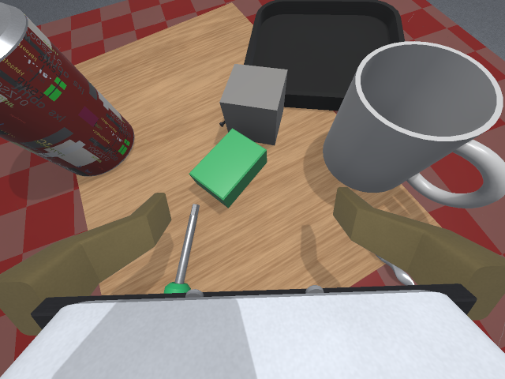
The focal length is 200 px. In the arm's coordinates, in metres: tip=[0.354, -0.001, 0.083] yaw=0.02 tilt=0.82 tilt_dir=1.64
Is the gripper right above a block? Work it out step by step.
Block: pixel (230, 166)
Spot straight below the gripper: (256, 221)
Error right in the image: about -0.019 m
Error up in the image: about 0.041 m
Image right, in the arm's axes = (cos(yaw), sin(yaw)) = (cos(0.02), sin(0.02)) = (1.000, 0.020)
Image up, in the arm's axes = (-sin(yaw), cos(yaw)) = (-0.020, 1.000)
Move = error right * image right + error up * image up = -0.019 * (1.000, 0.020) + 0.041 * (-0.020, 1.000) = (-0.020, 0.041) m
New position = tip + move = (0.354, -0.001) + (-0.020, 0.041) = (0.334, 0.040) m
Distance to move = sqrt((-0.020)^2 + 0.041^2) = 0.046 m
Lined up (within 0.02 m)? 0.046 >= 0.02, so no
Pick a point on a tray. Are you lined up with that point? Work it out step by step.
Tray: pixel (320, 45)
Spot straight below the gripper: (256, 221)
Error right in the image: about 0.088 m
Error up in the image: about 0.213 m
Image right, in the arm's axes = (cos(yaw), sin(yaw)) = (cos(0.02), sin(0.02)) = (1.000, 0.020)
Image up, in the arm's axes = (-sin(yaw), cos(yaw)) = (-0.020, 1.000)
Move = error right * image right + error up * image up = 0.088 * (1.000, 0.020) + 0.213 * (-0.020, 1.000) = (0.084, 0.215) m
New position = tip + move = (0.354, -0.001) + (0.084, 0.215) = (0.438, 0.214) m
Distance to move = sqrt(0.084^2 + 0.215^2) = 0.231 m
Lined up (within 0.02 m)? 0.231 >= 0.02, so no
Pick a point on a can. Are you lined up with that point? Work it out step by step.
Can: pixel (54, 103)
Spot straight below the gripper: (256, 221)
Error right in the image: about -0.129 m
Error up in the image: about 0.071 m
Image right, in the arm's axes = (cos(yaw), sin(yaw)) = (cos(0.02), sin(0.02)) = (1.000, 0.020)
Image up, in the arm's axes = (-sin(yaw), cos(yaw)) = (-0.020, 1.000)
Move = error right * image right + error up * image up = -0.129 * (1.000, 0.020) + 0.071 * (-0.020, 1.000) = (-0.130, 0.068) m
New position = tip + move = (0.354, -0.001) + (-0.130, 0.068) = (0.224, 0.067) m
Distance to move = sqrt((-0.130)^2 + 0.068^2) = 0.147 m
Lined up (within 0.02 m)? 0.147 >= 0.02, so no
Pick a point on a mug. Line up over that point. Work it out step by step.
Mug: pixel (419, 105)
Spot straight below the gripper: (256, 221)
Error right in the image: about 0.137 m
Error up in the image: about 0.079 m
Image right, in the arm's axes = (cos(yaw), sin(yaw)) = (cos(0.02), sin(0.02)) = (1.000, 0.020)
Image up, in the arm's axes = (-sin(yaw), cos(yaw)) = (-0.020, 1.000)
Move = error right * image right + error up * image up = 0.137 * (1.000, 0.020) + 0.079 * (-0.020, 1.000) = (0.135, 0.082) m
New position = tip + move = (0.354, -0.001) + (0.135, 0.082) = (0.489, 0.081) m
Distance to move = sqrt(0.135^2 + 0.082^2) = 0.158 m
Lined up already (within 0.02 m)? 0.158 >= 0.02, so no
